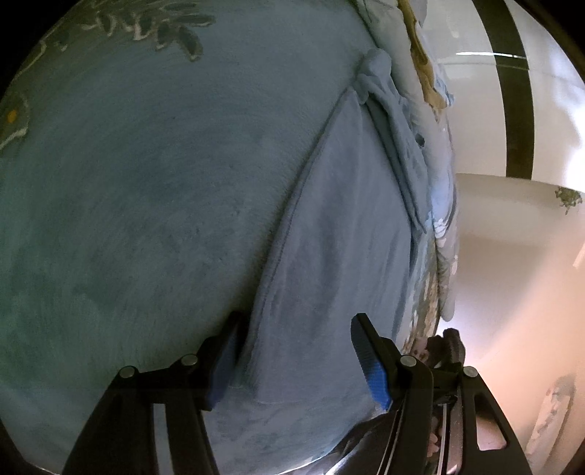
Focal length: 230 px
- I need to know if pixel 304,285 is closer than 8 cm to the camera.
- no
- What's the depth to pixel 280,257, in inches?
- 5.3 in
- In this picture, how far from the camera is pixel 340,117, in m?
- 0.168 m
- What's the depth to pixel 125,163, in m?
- 0.065 m
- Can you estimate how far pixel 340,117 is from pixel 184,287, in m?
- 0.180 m
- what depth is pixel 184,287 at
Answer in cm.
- 9.4 cm
